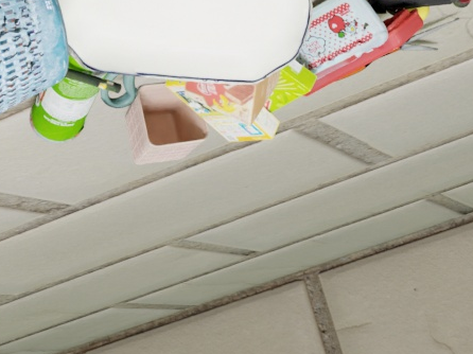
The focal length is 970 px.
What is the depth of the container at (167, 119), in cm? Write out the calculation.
Opposite edges: (128, 128), (207, 128)
Physical span: about 11.1 cm
Apparent span = 207 - 128 = 79 px
Distance = focal length * physical span / apparent span = 970 * 11.1 / 79 = 136.3 cm
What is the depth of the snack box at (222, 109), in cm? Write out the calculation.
Opposite edges: (165, 85), (276, 79)
Physical span: about 14.7 cm
Apparent span = sqrt((276 - 165)^2 + (85 - 79)^2) = 111 px
Distance = focal length * physical span / apparent span = 970 * 14.7 / 111 = 128.5 cm
